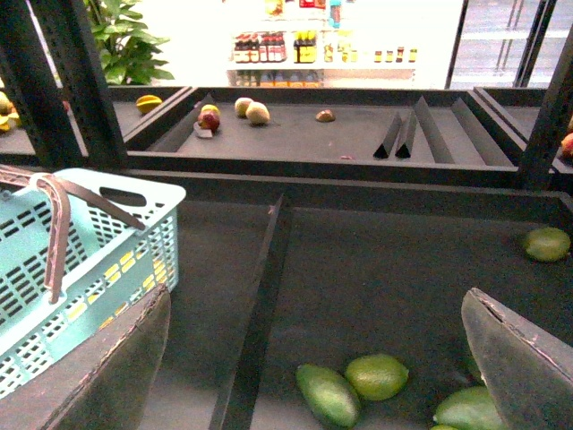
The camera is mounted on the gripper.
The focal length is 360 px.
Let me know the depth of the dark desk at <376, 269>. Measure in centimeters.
71 cm.
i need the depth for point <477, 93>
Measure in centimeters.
134 cm.
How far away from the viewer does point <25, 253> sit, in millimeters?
597 mm.
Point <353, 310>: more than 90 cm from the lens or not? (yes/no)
No.
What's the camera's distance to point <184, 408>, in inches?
19 in.
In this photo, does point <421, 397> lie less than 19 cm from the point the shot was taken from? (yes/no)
No.
